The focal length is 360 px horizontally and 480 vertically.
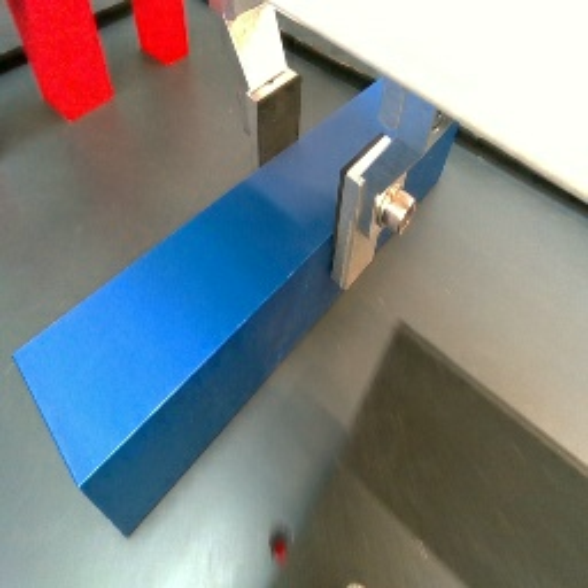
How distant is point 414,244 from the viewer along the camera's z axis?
179mm

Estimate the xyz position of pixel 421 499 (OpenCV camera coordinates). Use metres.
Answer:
(0.040, 0.046, 0.108)

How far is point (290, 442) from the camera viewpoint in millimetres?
128

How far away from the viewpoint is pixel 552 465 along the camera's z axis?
93mm

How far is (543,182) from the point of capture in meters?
0.204

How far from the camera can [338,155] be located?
0.554ft

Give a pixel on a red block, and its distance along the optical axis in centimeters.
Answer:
(70, 58), 19.6 centimeters

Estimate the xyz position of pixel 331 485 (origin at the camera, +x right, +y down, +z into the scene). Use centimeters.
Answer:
(1.4, 4.6, 11.5)

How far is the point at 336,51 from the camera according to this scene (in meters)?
0.264

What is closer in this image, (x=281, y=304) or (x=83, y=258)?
(x=281, y=304)

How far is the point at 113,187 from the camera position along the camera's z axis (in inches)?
7.31

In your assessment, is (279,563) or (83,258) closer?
(279,563)

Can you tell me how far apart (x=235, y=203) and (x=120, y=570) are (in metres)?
0.104

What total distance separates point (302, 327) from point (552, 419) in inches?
3.96

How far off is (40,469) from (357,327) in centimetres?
12.2

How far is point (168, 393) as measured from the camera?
105mm

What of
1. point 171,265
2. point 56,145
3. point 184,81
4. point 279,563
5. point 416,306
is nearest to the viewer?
point 279,563

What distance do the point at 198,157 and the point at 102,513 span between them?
0.143 meters
